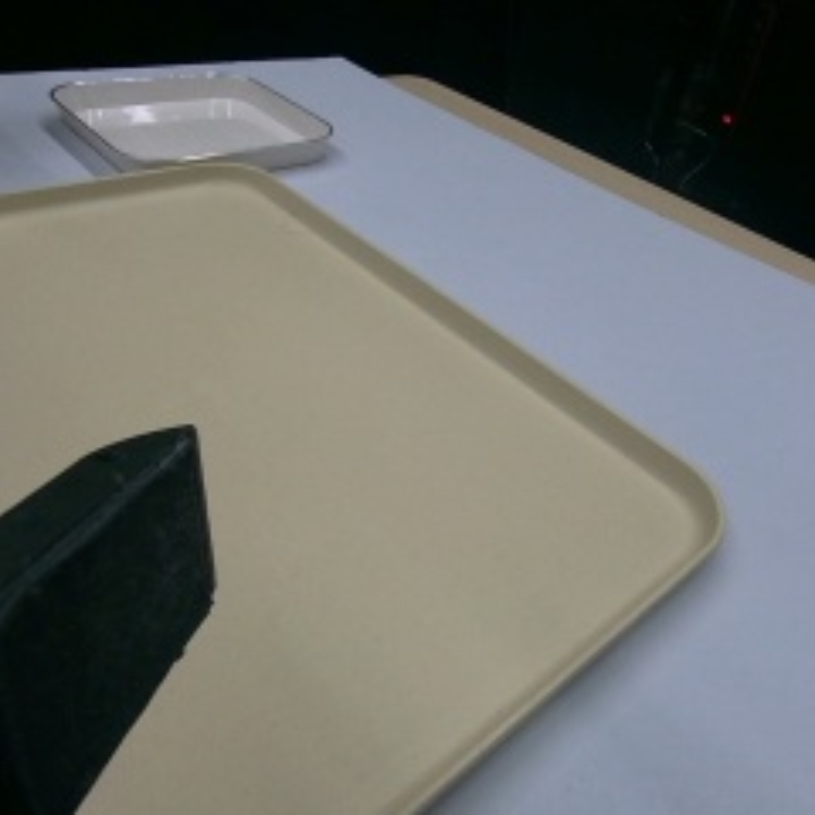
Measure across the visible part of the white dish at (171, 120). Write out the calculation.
True size: about 16.7 cm
Opposite edges: (69, 122), (327, 122)
Size in pixels = 327 - 69 = 258 px
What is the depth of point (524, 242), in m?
0.469
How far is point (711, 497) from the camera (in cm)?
28.8
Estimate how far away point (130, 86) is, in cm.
54.7
